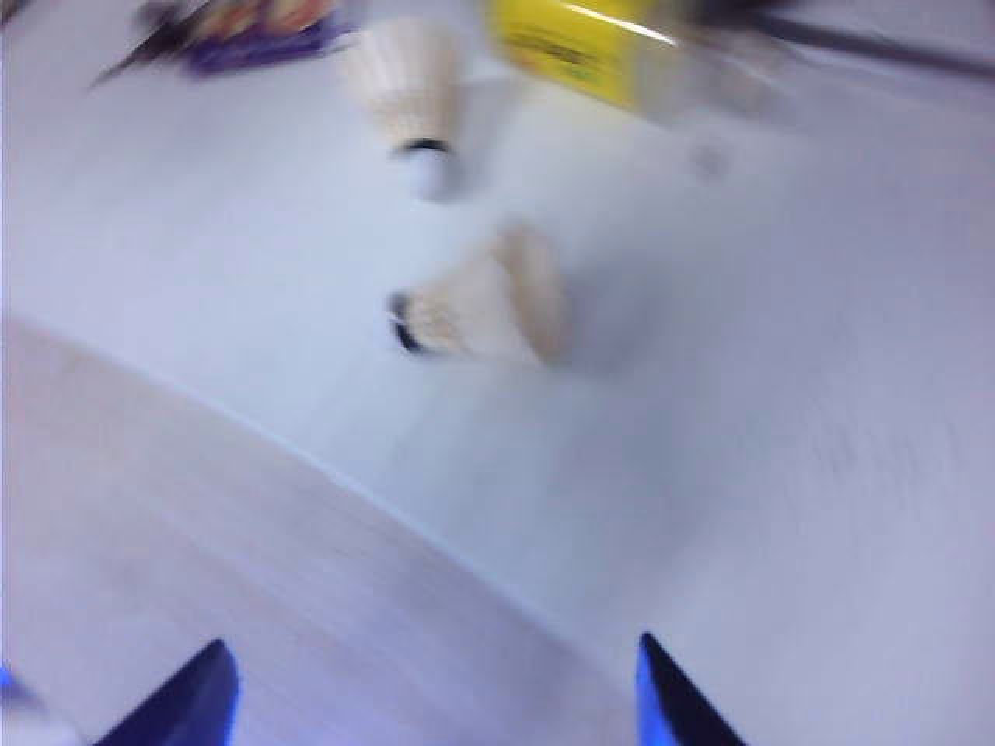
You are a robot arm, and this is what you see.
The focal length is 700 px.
Is the end effector positioned to the right of the yellow label at (579, 45)? Answer: no
To get the yellow label at (579, 45) to the shuttlecock at (499, 303), which way does it have to go in the frame: down or up? Answer: down
Would the fingertips undershoot the level of the shuttlecock at (499, 303) were the gripper moved 40 centimeters forward along its axis? Answer: no
